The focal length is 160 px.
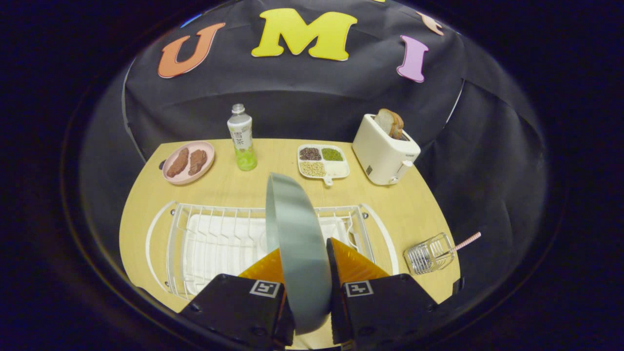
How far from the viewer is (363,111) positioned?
2.049ft

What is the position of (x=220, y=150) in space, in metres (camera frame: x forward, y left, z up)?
(0.532, 0.383, 0.131)

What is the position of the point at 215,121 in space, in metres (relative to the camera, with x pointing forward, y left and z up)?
(0.532, 0.438, 0.286)

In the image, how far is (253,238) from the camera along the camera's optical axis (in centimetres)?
31.0

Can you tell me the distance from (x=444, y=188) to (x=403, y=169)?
1.992 ft

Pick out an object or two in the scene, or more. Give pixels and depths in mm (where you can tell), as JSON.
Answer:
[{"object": "spoon", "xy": [473, 238]}, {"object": "rack", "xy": [214, 238], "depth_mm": 282}, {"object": "basket", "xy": [428, 253], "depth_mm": 270}, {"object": "table", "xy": [250, 188], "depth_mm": 425}, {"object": "plate", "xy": [299, 243]}]

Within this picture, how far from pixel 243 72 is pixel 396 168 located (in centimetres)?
66.7

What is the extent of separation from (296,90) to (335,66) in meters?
0.193

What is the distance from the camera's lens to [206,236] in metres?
0.279

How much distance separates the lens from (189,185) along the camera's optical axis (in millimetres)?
378

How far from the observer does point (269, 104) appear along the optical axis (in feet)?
1.768

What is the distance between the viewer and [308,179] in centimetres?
49.3

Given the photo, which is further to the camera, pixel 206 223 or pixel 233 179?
pixel 233 179

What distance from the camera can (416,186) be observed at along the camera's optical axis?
566mm

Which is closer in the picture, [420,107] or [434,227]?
[434,227]

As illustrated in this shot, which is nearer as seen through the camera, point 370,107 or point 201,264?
point 201,264

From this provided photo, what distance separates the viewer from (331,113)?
2.030ft

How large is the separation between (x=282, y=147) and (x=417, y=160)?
90.6cm
